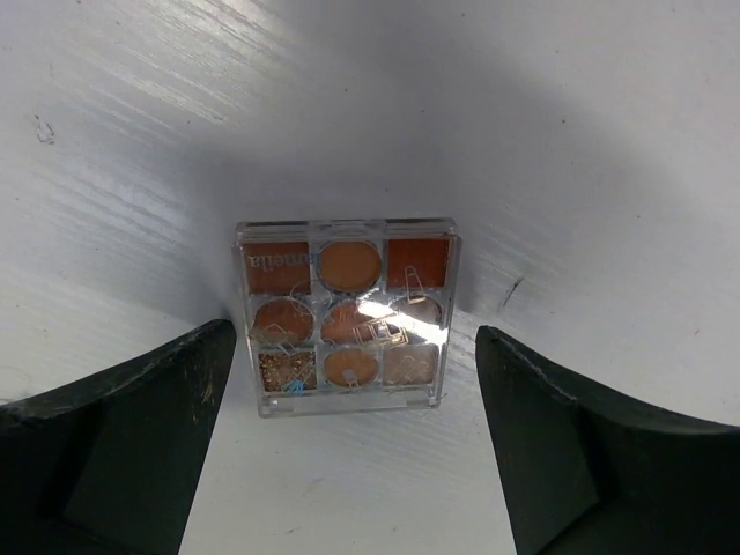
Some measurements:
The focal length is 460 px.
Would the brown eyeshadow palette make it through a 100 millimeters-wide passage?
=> Yes.
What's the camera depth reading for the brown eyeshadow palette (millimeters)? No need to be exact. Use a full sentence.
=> The range from the camera to the brown eyeshadow palette is 144 millimeters.
